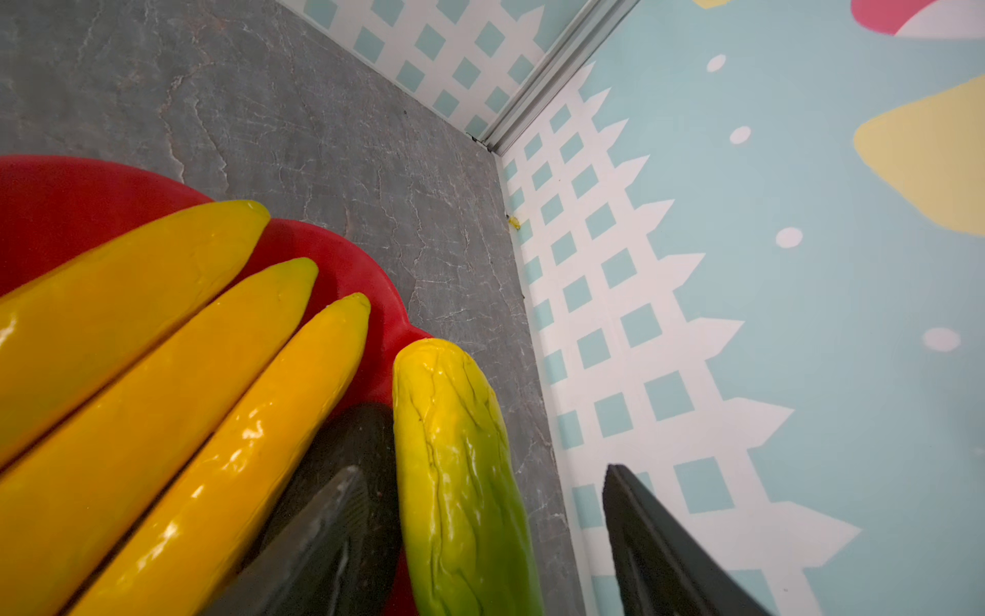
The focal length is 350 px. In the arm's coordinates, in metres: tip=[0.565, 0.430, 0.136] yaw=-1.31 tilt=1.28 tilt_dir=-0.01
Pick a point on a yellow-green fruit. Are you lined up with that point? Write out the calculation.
Yellow-green fruit: pixel (463, 516)
Spot straight below the gripper: (374, 522)
Gap right in the picture ~ 0.020 m
Gap up in the picture ~ 0.001 m
Picture right, in the arm's axes = (cos(yaw), sin(yaw)) = (cos(-1.31), sin(-1.31)) = (0.258, -0.966)
Picture up, in the arm's axes = (-sin(yaw), cos(yaw)) = (0.966, 0.258)
Move = gap right * picture right + gap up * picture up = 0.020 * (0.258, -0.966) + 0.001 * (0.966, 0.258) = (0.006, -0.019) m
New position = tip + move = (0.565, 0.430) + (0.006, -0.019) = (0.571, 0.411) m
Distance to move = sqrt(0.006**2 + (-0.019)**2) = 0.01992 m
Lined up (within 0.02 m)? 0.01992 < 0.02, so yes
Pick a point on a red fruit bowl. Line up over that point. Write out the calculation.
Red fruit bowl: pixel (118, 193)
Spot straight below the gripper: (374, 522)
Gap right in the picture ~ -0.120 m
Gap up in the picture ~ 0.089 m
Picture right, in the arm's axes = (cos(yaw), sin(yaw)) = (cos(-1.31), sin(-1.31)) = (0.258, -0.966)
Picture up, in the arm's axes = (-sin(yaw), cos(yaw)) = (0.966, 0.258)
Move = gap right * picture right + gap up * picture up = -0.120 * (0.258, -0.966) + 0.089 * (0.966, 0.258) = (0.055, 0.139) m
New position = tip + move = (0.565, 0.430) + (0.055, 0.139) = (0.620, 0.569) m
Distance to move = sqrt(0.055**2 + 0.139**2) = 0.149 m
Already lined up (within 0.02 m)? 0.149 >= 0.02, so no
